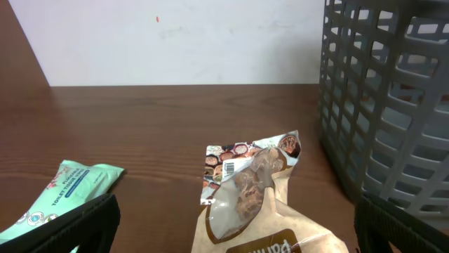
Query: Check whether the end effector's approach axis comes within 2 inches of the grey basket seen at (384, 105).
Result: No.
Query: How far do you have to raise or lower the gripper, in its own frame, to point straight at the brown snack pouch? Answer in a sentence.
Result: Looking through the wrist camera, the vertical separation between the gripper's forward line and the brown snack pouch is 4.4 inches down.
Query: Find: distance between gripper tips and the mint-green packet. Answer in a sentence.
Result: Right now, the mint-green packet is 10.5 inches from the gripper tips.
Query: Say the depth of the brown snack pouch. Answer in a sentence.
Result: The range from the camera to the brown snack pouch is 8.9 inches.
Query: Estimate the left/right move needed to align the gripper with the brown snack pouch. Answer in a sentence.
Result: The left/right gap between the gripper fingers and the brown snack pouch measures 0.9 inches to the right.
